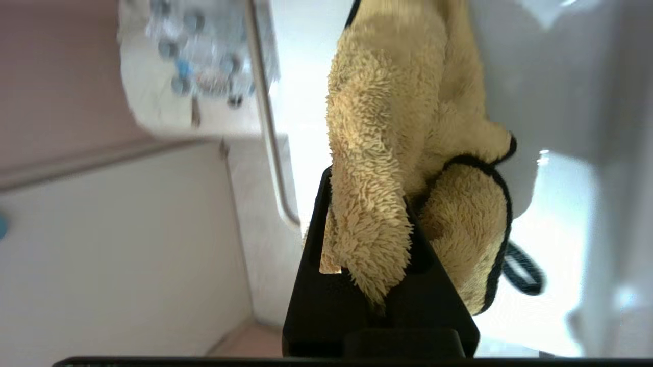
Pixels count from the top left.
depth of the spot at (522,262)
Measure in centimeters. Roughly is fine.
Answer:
22 cm
